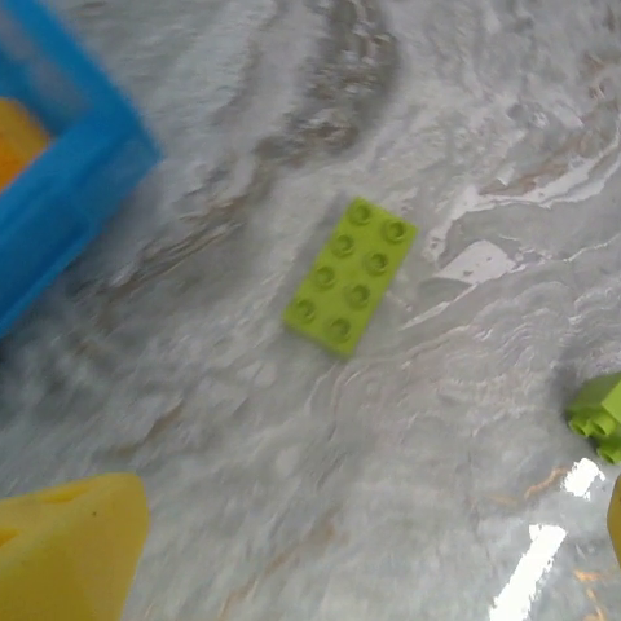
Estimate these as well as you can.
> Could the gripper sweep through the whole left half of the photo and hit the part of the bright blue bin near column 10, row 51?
Yes.
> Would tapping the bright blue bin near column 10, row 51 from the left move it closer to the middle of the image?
Yes.
